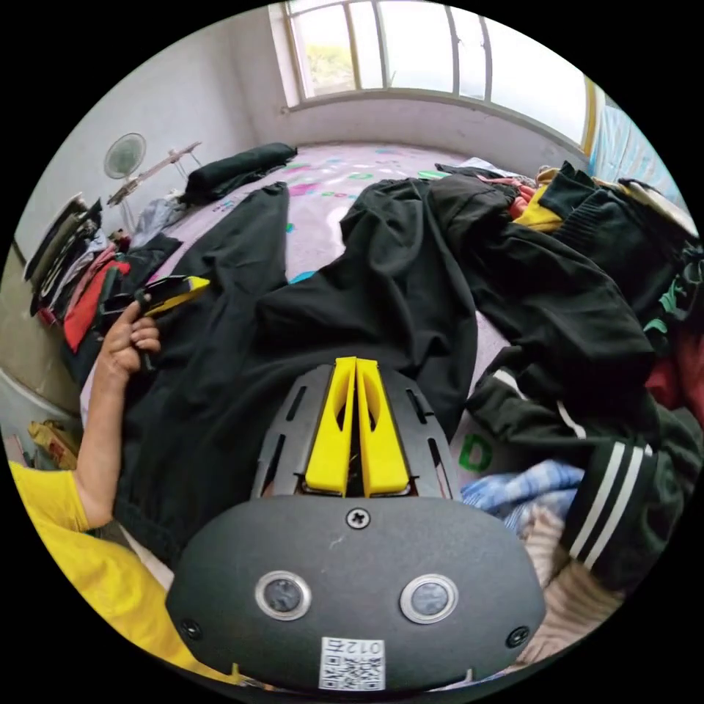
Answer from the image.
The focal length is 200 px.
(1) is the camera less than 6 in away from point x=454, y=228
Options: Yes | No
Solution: No
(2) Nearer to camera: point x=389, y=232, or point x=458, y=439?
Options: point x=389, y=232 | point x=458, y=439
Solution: point x=458, y=439
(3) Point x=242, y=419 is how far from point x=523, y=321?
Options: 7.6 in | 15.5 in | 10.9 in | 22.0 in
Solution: 15.5 in
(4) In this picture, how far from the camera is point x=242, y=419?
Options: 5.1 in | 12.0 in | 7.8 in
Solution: 7.8 in
